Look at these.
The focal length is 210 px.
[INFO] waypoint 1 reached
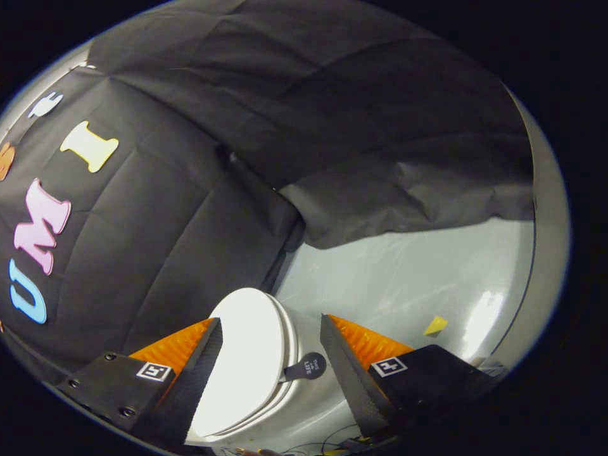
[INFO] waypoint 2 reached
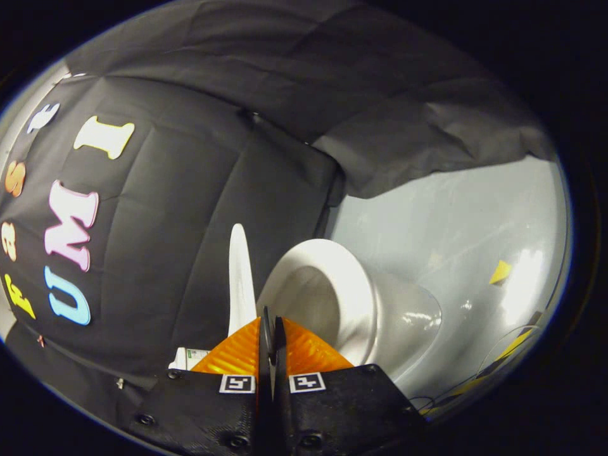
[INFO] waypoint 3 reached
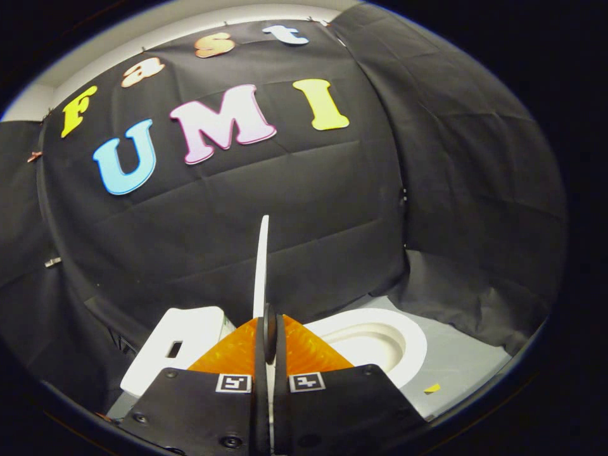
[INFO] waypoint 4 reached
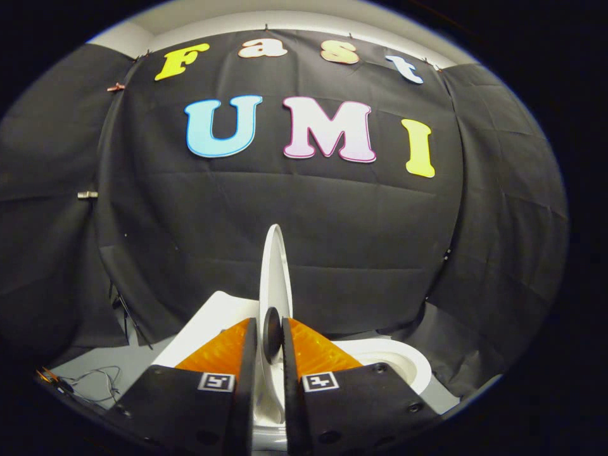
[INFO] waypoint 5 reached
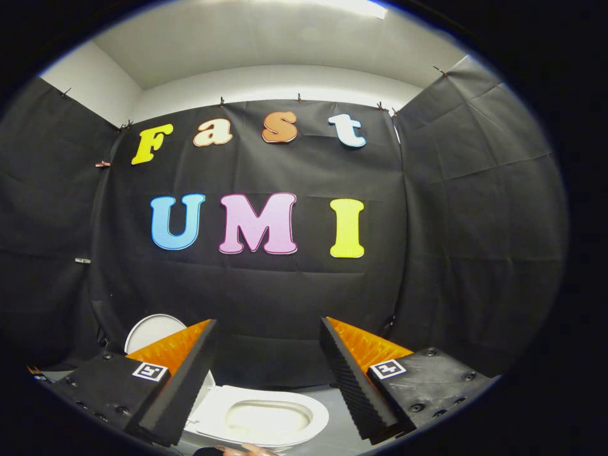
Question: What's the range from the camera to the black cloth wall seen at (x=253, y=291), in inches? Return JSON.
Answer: {"answer_in": 32.4}

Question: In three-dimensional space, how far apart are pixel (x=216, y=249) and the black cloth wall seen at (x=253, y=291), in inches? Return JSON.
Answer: {"answer_in": 10.5}

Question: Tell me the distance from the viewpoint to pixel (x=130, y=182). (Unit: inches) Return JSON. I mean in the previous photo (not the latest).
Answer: {"answer_in": 26.0}

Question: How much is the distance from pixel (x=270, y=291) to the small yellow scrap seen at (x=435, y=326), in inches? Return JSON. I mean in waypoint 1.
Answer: {"answer_in": 28.3}

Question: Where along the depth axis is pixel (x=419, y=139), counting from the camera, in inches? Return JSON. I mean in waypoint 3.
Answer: {"answer_in": 29.1}

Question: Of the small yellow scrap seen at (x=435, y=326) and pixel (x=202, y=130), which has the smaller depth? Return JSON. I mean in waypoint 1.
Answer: {"answer": "small yellow scrap seen at (x=435, y=326)"}

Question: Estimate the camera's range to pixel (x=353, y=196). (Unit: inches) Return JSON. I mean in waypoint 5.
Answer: {"answer_in": 38.1}

